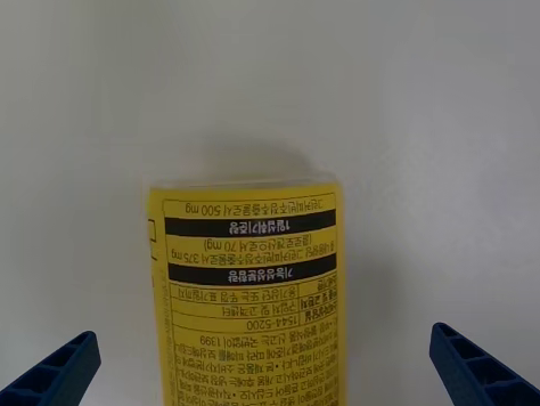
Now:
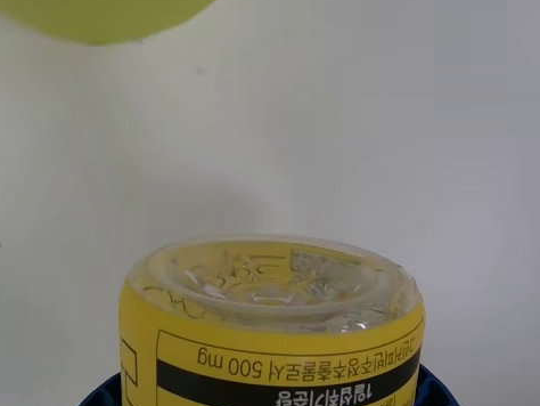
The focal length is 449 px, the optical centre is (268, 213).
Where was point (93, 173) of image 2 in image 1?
[62, 46]
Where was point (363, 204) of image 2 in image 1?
[377, 108]
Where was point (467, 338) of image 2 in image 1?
[480, 278]
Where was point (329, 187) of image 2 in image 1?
[338, 83]
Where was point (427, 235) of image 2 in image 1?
[450, 152]
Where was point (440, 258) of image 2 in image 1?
[461, 181]
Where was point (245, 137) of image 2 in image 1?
[242, 13]
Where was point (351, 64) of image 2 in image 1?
out of view
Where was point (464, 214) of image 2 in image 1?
[499, 131]
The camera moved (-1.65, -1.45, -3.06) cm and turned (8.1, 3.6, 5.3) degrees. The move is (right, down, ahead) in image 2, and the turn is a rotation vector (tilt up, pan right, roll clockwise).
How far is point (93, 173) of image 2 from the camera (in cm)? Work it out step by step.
Same point in image 1: (62, 46)
Lens distortion: small
Corrected for the turn = (62, 46) rotated by (-8.1, -3.6, -5.3) degrees = (24, 131)
Shift in x = 24 - 93 = -69 px
Pixels from centre = 24 - 268 = -244 px
Depth = (focal length * move right - pixels from centre * move ahead) / shift = (449 * (-1.65) - (-244) * (-3.06)) / (-69) = (-740.85 - 746.64) / (-69) = -1487.49 / (-69) = 21.6 cm
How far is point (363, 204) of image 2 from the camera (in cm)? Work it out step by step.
Same point in image 1: (377, 108)
Lens distortion: small
Corrected for the turn = (377, 108) rotated by (-8.1, -3.6, -5.3) degrees = (338, 166)
Shift in y = 166 - 204 = -38 px
Pixels from centre = 166 - 213 = -47 px
Depth = (focal length * move down - pixels from centre * move ahead) / shift = (449 * (-1.45) - (-47) * (-3.06)) / (-38) = (-651.05 - 143.82) / (-38) = -794.87 / (-38) = 20.9 cm
